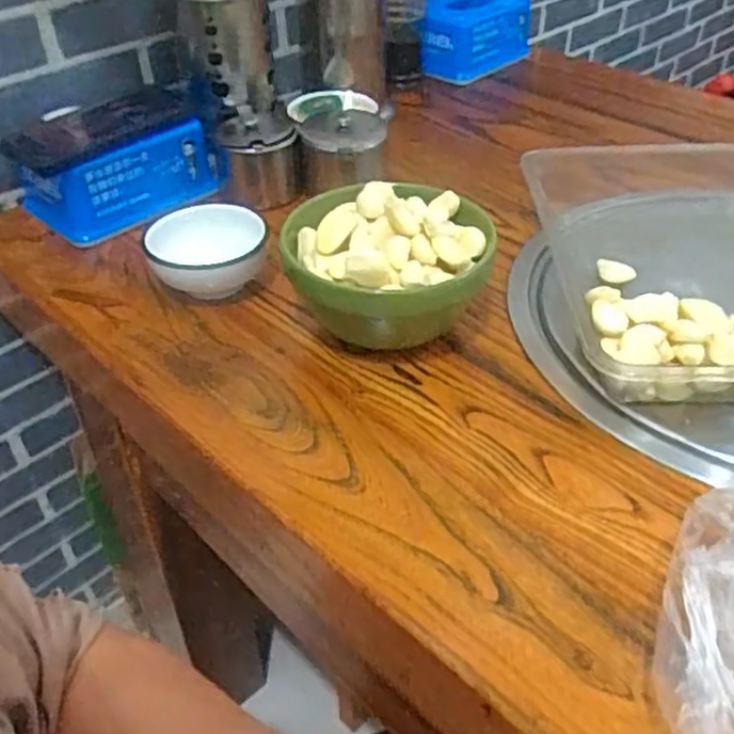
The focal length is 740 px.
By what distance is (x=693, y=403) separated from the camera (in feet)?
1.641

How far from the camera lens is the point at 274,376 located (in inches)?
20.98

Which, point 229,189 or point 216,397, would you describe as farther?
point 229,189

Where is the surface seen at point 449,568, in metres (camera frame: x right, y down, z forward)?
(0.046, 0.111, 0.407)

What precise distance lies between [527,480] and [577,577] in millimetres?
70

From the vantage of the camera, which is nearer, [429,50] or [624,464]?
[624,464]

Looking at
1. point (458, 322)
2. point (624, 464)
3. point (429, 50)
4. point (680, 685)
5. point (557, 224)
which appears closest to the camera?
point (680, 685)

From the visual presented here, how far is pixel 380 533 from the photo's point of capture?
423 mm

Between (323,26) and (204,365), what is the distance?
1.748ft

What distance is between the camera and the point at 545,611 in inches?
15.19

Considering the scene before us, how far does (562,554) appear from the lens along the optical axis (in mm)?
413

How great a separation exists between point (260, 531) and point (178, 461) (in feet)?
0.300

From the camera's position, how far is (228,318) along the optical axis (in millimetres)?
579

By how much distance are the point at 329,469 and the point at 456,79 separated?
0.692 m

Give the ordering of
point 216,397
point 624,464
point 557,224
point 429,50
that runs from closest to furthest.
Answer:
1. point 624,464
2. point 216,397
3. point 557,224
4. point 429,50

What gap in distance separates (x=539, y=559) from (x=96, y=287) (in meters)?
0.413

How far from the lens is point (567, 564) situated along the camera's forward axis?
407 millimetres

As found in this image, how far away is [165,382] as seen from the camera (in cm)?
52.6

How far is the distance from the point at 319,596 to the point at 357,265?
212mm

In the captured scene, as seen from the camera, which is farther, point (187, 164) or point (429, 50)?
point (429, 50)

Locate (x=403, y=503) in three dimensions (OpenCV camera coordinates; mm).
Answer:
(22, 81, 440)

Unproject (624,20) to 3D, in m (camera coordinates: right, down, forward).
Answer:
(0.505, -0.679, 1.465)

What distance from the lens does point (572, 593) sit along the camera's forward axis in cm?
39.5
